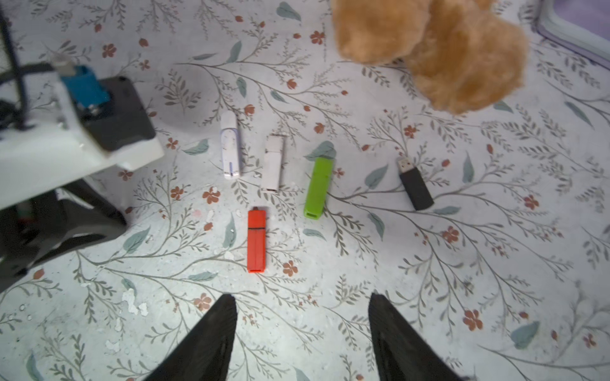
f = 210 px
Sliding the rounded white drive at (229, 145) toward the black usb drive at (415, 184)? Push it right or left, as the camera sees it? right
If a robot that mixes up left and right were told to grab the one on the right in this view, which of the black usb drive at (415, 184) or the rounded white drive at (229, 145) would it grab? the rounded white drive
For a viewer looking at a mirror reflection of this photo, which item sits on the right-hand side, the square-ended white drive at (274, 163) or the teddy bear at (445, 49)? the square-ended white drive
